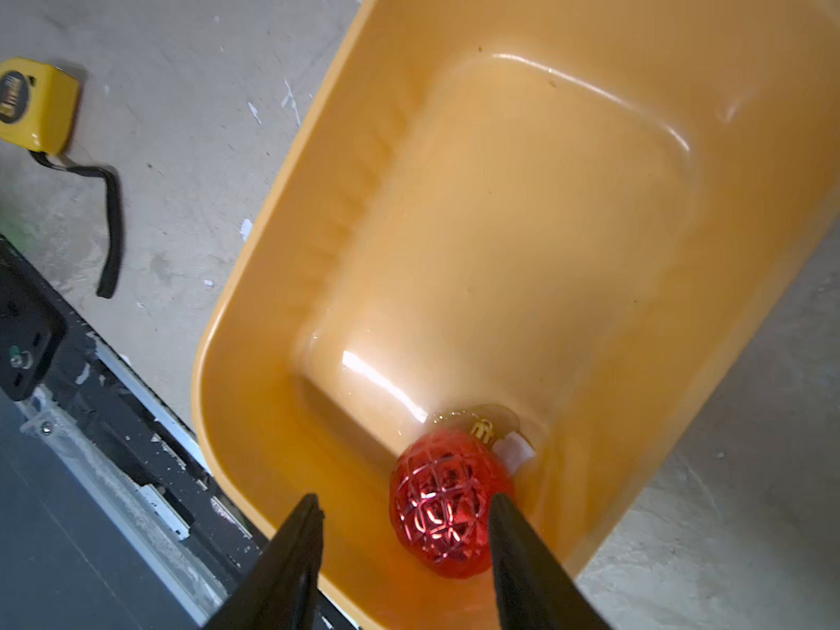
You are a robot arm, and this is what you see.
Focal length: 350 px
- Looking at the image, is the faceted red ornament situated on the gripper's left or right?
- I'd say right.
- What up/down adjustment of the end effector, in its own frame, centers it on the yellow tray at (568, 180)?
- The yellow tray is 6.5 cm up.
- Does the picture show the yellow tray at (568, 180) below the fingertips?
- No.
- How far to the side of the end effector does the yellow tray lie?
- 7.9 cm to the right, roughly.
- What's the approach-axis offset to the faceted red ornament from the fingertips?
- 3.7 cm from the fingertips.
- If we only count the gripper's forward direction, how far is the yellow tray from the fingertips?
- Still 11.9 cm.
